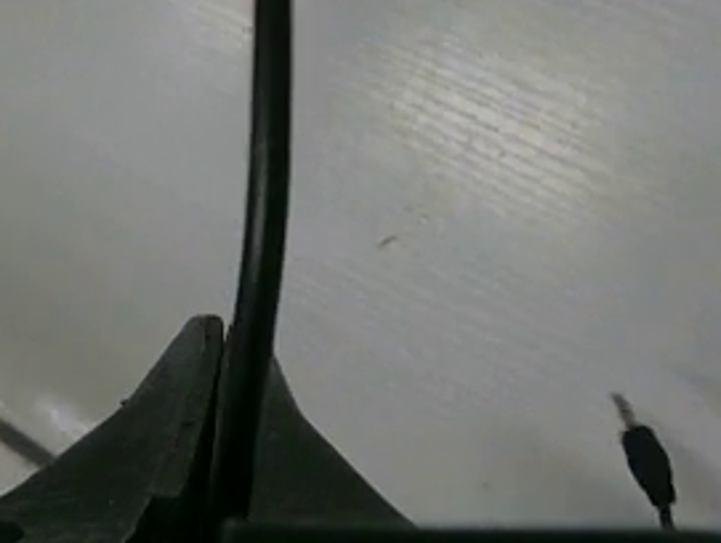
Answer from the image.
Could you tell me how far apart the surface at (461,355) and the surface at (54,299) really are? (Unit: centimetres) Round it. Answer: 13 cm
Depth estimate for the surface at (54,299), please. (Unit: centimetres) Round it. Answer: 33 cm
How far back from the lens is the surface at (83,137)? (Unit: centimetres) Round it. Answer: 33 cm
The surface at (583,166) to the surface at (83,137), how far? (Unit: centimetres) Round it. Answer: 16 cm
